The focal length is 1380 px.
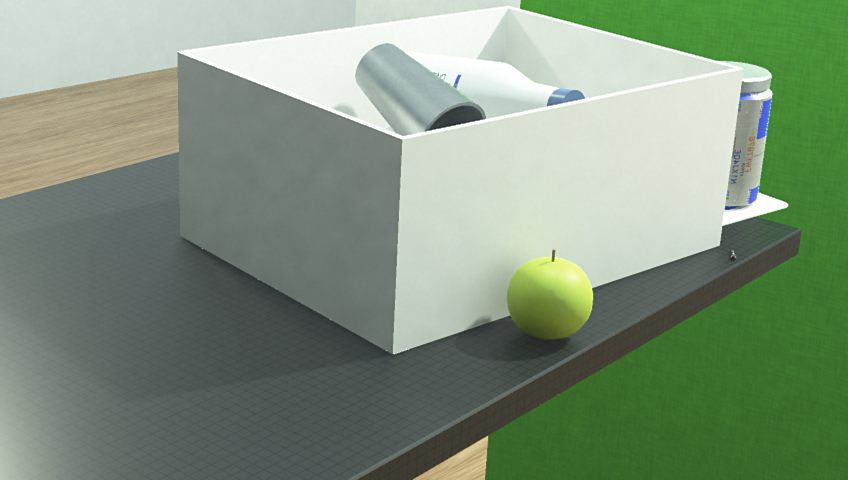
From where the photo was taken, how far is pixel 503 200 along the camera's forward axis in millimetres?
1077

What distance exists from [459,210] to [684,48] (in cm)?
82.6

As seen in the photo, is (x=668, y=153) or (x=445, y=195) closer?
(x=445, y=195)

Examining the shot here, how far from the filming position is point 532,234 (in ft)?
3.651

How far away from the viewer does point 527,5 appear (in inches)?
75.61

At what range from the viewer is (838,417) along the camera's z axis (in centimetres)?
177.2

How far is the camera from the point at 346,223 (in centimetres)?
105.8

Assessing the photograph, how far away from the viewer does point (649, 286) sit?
119.9cm

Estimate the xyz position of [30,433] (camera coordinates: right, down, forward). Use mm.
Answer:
(-259, 128, 912)

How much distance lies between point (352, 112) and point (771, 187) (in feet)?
2.154

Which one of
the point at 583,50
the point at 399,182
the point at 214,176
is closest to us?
the point at 399,182

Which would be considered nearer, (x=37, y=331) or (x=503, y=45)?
(x=37, y=331)

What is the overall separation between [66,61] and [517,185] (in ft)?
12.715

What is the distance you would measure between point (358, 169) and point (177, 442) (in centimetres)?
24.9

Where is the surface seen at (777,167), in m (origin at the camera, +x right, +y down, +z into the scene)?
(0.444, -0.091, 1.739)

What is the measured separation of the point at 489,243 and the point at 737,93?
12.24 inches

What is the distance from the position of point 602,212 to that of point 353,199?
0.236 m

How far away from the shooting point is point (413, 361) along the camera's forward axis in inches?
40.95

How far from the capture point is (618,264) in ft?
3.943

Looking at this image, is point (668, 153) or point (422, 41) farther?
point (422, 41)

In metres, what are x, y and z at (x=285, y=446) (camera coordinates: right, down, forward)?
(-0.091, 0.136, 0.913)

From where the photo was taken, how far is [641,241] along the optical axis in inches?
47.79

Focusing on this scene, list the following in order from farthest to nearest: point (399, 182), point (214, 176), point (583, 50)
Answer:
point (583, 50) → point (214, 176) → point (399, 182)
